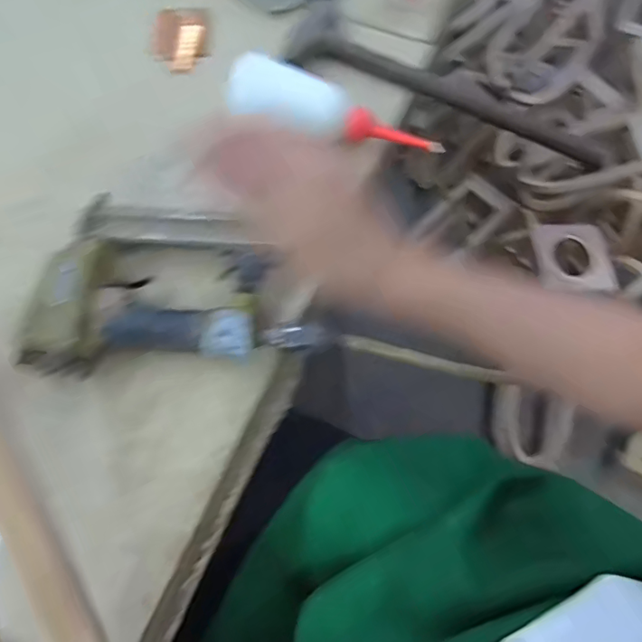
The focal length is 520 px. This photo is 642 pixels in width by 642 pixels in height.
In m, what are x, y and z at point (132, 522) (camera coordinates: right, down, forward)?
(-0.137, 0.146, 0.399)

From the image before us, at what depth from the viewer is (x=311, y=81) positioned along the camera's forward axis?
17.52 inches

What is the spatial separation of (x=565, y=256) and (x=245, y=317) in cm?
91.3

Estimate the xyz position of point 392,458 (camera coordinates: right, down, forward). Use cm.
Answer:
(6.9, 12.9, 49.6)

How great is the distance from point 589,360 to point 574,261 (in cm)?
87.7

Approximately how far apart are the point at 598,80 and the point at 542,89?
0.204m

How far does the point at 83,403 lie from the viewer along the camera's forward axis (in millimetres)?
421

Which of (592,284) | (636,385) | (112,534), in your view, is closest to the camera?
(636,385)

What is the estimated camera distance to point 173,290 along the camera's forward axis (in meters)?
0.437

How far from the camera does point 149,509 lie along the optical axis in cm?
40.5

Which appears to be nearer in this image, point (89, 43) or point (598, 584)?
point (598, 584)

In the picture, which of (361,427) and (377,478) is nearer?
(377,478)

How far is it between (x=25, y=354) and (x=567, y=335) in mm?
376

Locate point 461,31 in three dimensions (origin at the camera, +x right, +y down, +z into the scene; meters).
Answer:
(0.361, -0.743, 1.293)

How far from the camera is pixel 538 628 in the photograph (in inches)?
11.90

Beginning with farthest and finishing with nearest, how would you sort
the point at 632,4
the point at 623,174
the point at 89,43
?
the point at 632,4 → the point at 623,174 → the point at 89,43

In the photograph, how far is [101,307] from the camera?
0.415 meters

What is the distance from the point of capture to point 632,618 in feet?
0.893

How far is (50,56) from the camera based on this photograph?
1.876 feet

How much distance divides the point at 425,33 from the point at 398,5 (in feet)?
0.141

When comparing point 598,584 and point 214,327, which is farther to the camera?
point 214,327

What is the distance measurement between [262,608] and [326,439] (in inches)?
6.86

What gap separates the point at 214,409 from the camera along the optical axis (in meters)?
0.415
